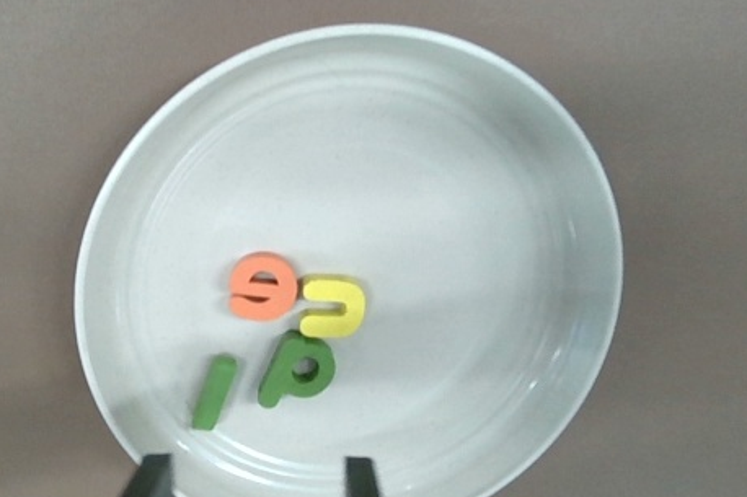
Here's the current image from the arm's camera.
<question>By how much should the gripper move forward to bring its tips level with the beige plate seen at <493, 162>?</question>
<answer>3.1 inches.</answer>
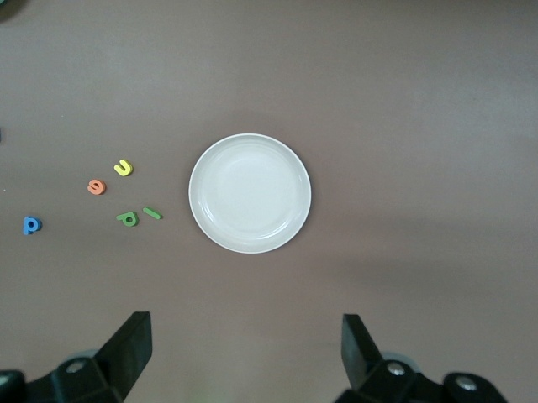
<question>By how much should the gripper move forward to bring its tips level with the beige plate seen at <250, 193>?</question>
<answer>15.4 inches.</answer>
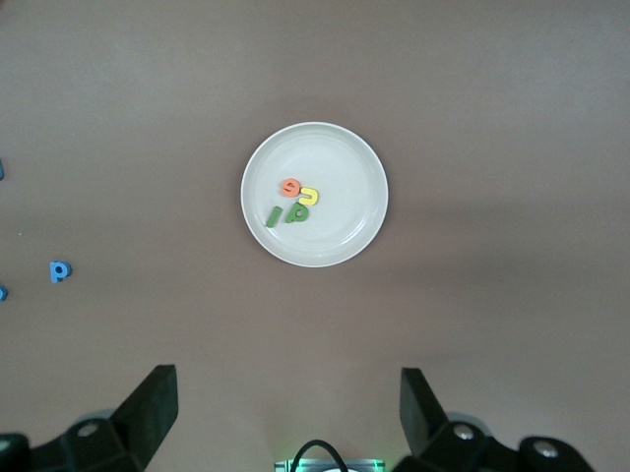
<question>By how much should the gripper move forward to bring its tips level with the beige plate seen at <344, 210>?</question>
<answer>15.2 inches.</answer>
